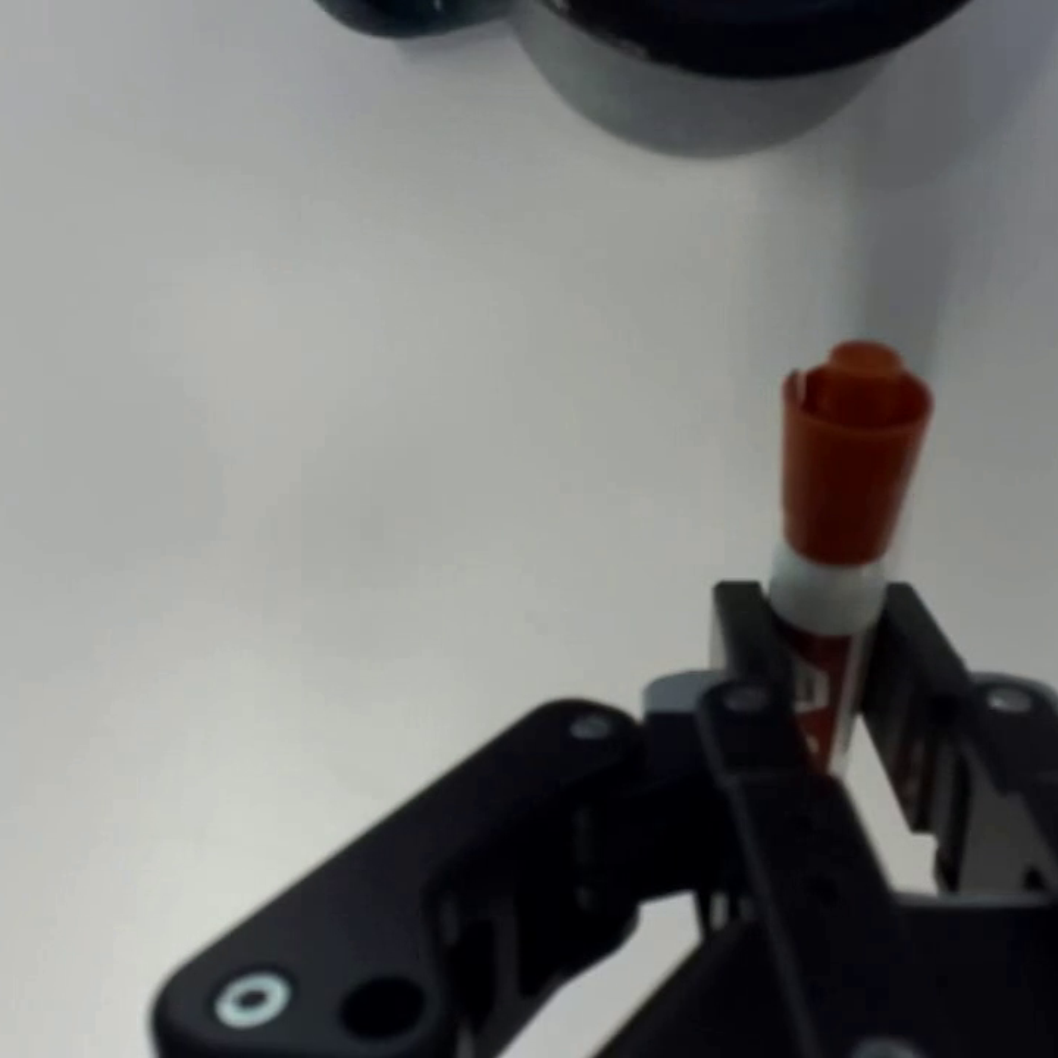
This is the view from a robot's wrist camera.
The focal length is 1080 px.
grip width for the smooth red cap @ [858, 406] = 17 mm
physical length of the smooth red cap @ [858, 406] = 30 mm
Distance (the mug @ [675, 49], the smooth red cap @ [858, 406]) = 63 mm
